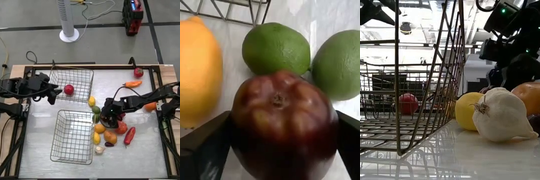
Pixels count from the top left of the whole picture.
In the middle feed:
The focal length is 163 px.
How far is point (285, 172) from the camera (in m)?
0.076
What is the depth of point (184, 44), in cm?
10.0
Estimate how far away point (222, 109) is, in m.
0.143
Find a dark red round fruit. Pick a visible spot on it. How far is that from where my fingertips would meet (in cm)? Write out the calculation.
Where the fingertips would meet: pixel (280, 118), depth ≈ 10.9 cm
Dark red round fruit: pixel (279, 124), depth ≈ 7.4 cm
Forward = object depth − fingertip depth = 7.4 − 10.9 = -3.5 cm
Right of the fingertips ≈ -0.4 cm
Down from the fingertips ≈ -0.3 cm
Total distance = √(forward² + right² + down²) = √((-3.5)² + (-0.4)² + (-0.3)²) = 3.5 cm
